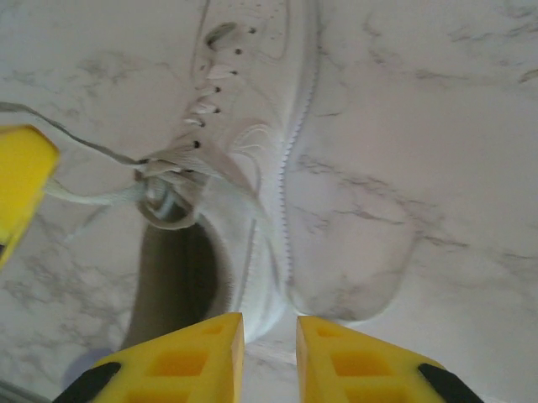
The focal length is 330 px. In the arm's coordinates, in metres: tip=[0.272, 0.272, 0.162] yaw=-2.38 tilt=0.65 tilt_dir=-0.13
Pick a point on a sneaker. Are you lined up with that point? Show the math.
Sneaker: pixel (208, 192)
Where the gripper would land if lowered straight down: (366, 269)
Error right in the image ≈ -0.059 m
Error up in the image ≈ 0.047 m
Image right, in the arm's axes = (cos(yaw), sin(yaw)) = (cos(-2.38), sin(-2.38)) = (-0.724, -0.690)
Image up, in the arm's axes = (-sin(yaw), cos(yaw)) = (0.690, -0.724)
Move = error right * image right + error up * image up = -0.059 * (-0.724, -0.690) + 0.047 * (0.690, -0.724) = (0.075, 0.007) m
New position = tip + move = (0.272, 0.272) + (0.075, 0.007) = (0.347, 0.279) m
Distance to move = sqrt(0.075^2 + 0.007^2) = 0.075 m
Lined up (within 0.02 m)? 0.075 >= 0.02, so no
